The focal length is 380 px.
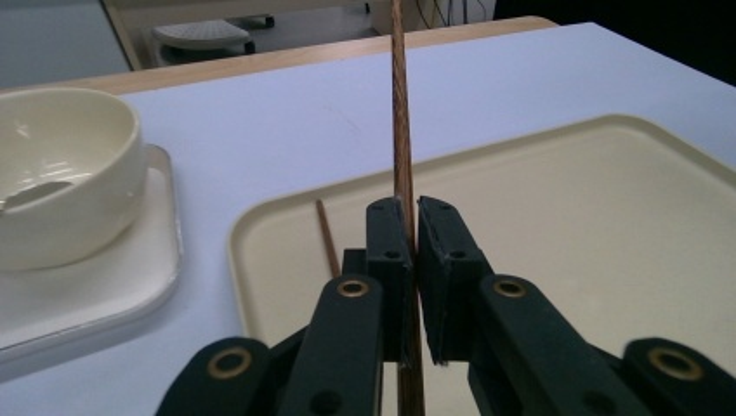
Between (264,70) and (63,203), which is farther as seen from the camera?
(264,70)

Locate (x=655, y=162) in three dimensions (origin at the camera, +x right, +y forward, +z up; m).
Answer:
(0.243, 0.317, 0.039)

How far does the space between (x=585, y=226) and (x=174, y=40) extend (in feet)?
6.085

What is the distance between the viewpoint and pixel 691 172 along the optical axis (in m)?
0.309

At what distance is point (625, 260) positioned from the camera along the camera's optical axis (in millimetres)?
242

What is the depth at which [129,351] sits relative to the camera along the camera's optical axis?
7.54 inches

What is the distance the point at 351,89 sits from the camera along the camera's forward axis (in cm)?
38.8

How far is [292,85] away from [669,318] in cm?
36.1

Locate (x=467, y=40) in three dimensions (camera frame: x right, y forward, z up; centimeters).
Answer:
(12.9, 48.8, 21.8)

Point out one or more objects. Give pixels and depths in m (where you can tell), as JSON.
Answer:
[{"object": "beige tray", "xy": [606, 226], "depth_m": 0.263}, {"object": "square white plate", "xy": [131, 286], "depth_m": 0.215}, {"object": "cream bowl", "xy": [61, 174], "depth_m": 0.254}, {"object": "thin brown chopstick", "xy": [400, 104]}]

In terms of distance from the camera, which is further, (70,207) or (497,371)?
(70,207)

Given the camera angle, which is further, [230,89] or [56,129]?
[230,89]

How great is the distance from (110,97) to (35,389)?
167 millimetres

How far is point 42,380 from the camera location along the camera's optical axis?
180mm

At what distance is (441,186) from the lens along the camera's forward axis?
285 millimetres

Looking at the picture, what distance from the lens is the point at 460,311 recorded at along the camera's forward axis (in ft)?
0.253

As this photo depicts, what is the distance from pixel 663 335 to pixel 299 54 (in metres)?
0.463

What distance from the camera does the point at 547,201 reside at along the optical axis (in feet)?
0.910
